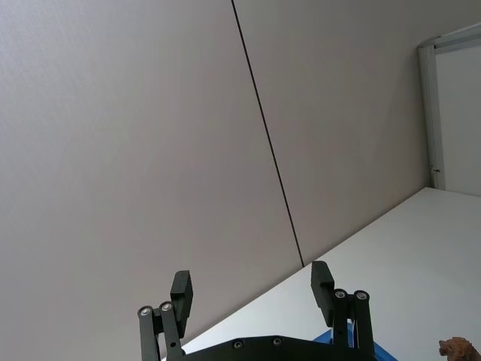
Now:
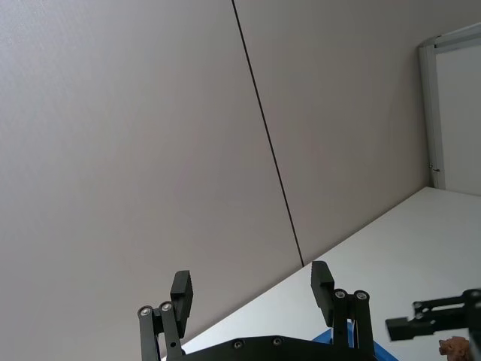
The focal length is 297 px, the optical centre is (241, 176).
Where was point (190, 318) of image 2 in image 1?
[190, 318]
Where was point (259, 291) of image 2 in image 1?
[259, 291]
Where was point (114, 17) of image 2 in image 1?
[114, 18]
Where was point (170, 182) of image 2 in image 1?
[171, 183]
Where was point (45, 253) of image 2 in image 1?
[46, 253]
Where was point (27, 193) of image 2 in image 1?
[28, 194]
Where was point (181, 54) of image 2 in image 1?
[181, 55]
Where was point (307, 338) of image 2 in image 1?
[307, 338]
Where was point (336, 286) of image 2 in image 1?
[336, 287]
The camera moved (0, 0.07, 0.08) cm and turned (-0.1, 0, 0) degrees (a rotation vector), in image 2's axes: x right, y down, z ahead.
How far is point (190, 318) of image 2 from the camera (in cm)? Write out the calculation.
In image 1: (190, 318)
Lens distortion: small
Without the rotation = (190, 318) rotated by (0.1, 0, 0) degrees = (190, 317)
Shift in y = 317 − 318 = -1 px, too small to triangulate
Depth by eye ≈ 52.0 cm
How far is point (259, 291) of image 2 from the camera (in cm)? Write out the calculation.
In image 1: (259, 291)
Lens distortion: small
Without the rotation = (259, 291) rotated by (0.1, 0, 0) degrees = (259, 290)
Shift in y = 290 − 291 = -1 px, too small to triangulate
Depth by eye ≈ 58.6 cm
